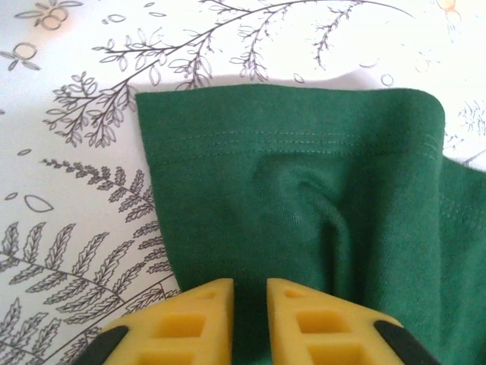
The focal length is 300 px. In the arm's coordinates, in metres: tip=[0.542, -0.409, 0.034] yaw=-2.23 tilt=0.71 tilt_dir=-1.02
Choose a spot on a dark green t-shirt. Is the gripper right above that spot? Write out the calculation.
Dark green t-shirt: pixel (304, 189)
Where the gripper would land: (249, 290)
Error right in the picture ≈ 0.019 m
Error up in the picture ≈ 0.033 m
Picture right, in the arm's axes = (cos(yaw), sin(yaw)) = (cos(-2.23), sin(-2.23)) = (-0.612, -0.790)
Picture up, in the arm's axes = (-sin(yaw), cos(yaw)) = (0.790, -0.612)
Move = error right * picture right + error up * picture up = 0.019 * (-0.612, -0.790) + 0.033 * (0.790, -0.612) = (0.014, -0.035) m
New position = tip + move = (0.542, -0.409) + (0.014, -0.035) = (0.556, -0.444) m
Distance to move = sqrt(0.014^2 + (-0.035)^2) = 0.038 m
Lined up (within 0.02 m)? 0.038 >= 0.02, so no
